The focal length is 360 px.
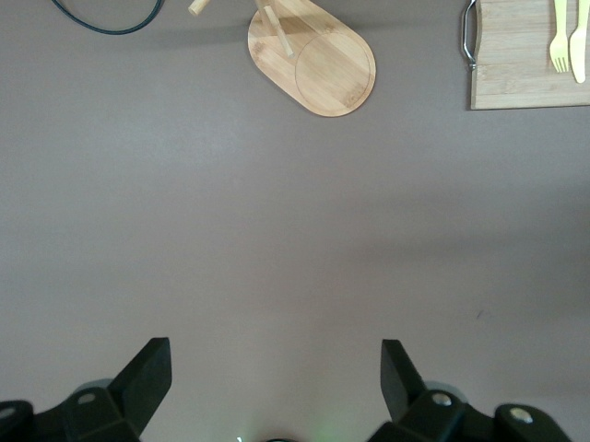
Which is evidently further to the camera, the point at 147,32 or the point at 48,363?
the point at 48,363

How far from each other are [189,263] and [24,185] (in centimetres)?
31.6

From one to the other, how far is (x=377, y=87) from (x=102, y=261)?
1.853ft

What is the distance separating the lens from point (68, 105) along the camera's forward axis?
59.4 cm

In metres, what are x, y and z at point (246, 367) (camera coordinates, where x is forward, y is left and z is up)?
(0.670, 0.096, -0.269)

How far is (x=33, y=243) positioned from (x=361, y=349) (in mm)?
625

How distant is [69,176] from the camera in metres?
0.614

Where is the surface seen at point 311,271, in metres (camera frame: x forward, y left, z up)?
(0.635, -0.023, -0.082)

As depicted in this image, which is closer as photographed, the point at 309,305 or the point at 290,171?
the point at 290,171

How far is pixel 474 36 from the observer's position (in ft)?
1.831

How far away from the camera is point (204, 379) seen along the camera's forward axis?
67.6cm

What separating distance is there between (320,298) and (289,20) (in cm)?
46.4

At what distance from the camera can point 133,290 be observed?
0.648 metres

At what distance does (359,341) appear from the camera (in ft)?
2.152

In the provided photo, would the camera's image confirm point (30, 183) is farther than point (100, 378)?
No

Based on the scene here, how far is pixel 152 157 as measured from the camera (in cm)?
60.6

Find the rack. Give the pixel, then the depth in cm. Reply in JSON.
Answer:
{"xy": [313, 59], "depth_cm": 56.4}

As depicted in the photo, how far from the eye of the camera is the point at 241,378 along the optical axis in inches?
26.53
